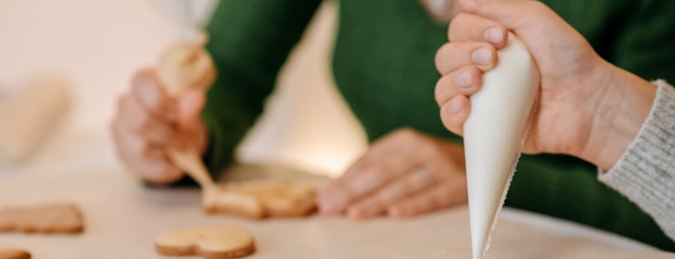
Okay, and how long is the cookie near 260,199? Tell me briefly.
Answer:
Best guess, 100 mm.
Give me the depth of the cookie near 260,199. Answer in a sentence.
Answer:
The depth is 918 mm.
